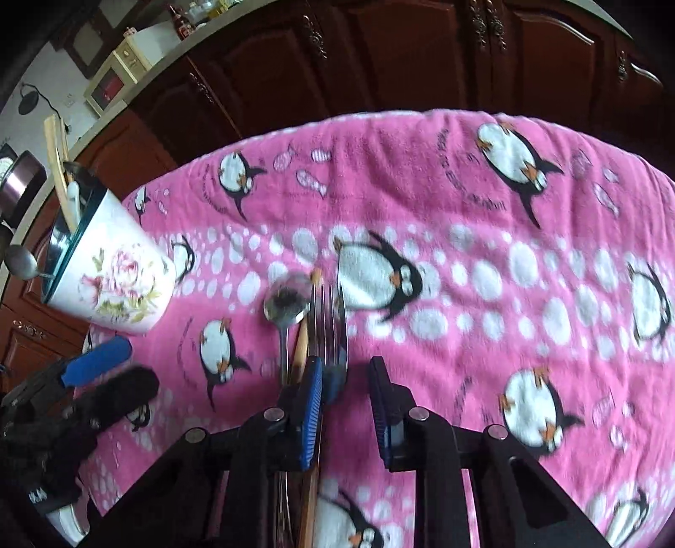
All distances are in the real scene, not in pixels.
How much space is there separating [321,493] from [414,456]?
0.236 ft

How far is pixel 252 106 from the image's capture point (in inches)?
24.42

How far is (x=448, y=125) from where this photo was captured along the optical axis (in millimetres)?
116

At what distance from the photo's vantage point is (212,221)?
199 mm

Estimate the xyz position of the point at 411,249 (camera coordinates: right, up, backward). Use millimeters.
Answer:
(40, 28, -139)

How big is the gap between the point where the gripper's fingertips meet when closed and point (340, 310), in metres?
0.035

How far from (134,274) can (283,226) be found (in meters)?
0.136

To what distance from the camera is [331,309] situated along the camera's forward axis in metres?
0.148

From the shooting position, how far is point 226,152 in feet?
0.597

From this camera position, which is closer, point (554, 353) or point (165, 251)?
point (554, 353)

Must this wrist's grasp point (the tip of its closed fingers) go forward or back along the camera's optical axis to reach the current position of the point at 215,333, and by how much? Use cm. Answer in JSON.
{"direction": "forward", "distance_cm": 3.9}

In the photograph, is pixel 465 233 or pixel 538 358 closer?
pixel 538 358

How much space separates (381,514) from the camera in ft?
0.306

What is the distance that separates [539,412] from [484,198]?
0.378ft

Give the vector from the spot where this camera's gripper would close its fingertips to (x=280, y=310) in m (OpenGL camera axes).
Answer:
(-0.036, 0.030, -0.020)

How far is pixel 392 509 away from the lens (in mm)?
93

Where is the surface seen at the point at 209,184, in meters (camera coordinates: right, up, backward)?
(-0.113, 0.100, -0.190)

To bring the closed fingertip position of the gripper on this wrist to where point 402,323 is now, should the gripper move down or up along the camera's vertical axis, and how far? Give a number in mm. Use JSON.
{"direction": "up", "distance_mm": 24}

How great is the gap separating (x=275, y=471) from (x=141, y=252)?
21.0cm

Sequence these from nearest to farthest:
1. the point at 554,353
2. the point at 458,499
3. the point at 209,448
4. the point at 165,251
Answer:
the point at 458,499
the point at 209,448
the point at 554,353
the point at 165,251

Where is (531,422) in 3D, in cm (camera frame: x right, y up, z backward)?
(9.2, -5.9, -9.0)

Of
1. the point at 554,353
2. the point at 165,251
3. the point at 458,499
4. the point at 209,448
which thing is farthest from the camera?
the point at 165,251

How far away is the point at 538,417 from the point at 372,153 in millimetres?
170

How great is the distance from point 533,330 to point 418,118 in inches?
5.40

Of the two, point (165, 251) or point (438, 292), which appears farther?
point (165, 251)

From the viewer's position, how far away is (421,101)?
1.743 ft

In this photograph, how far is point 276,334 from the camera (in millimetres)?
154
